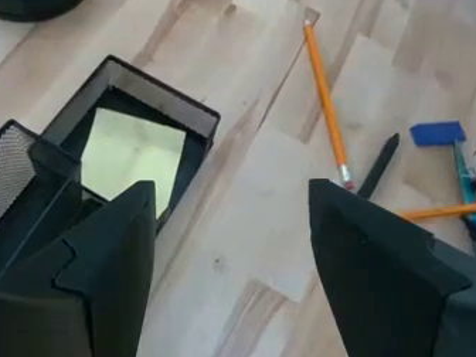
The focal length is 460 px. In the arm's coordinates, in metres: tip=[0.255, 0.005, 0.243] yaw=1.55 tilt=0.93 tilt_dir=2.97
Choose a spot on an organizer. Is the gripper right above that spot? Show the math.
Organizer: at (40, 194)
Spot straight below the gripper: (135, 335)
Gap right in the image ≈ -0.079 m
Gap up in the image ≈ 0.096 m
Image right, in the arm's axes = (cos(yaw), sin(yaw)) = (cos(1.55), sin(1.55)) = (0.021, 1.000)
Image up, in the arm's axes = (-sin(yaw), cos(yaw)) = (-1.000, 0.021)
Move = gap right × image right + gap up × image up = -0.079 × (0.021, 1.000) + 0.096 × (-1.000, 0.021) = (-0.098, -0.077) m
Goal = tip + move = (0.255, 0.005) + (-0.098, -0.077) = (0.157, -0.072) m
Length of the move = √((-0.098)² + (-0.077)²) = 0.125 m
Lined up (within 0.02 m)? 0.125 ≥ 0.02, so no
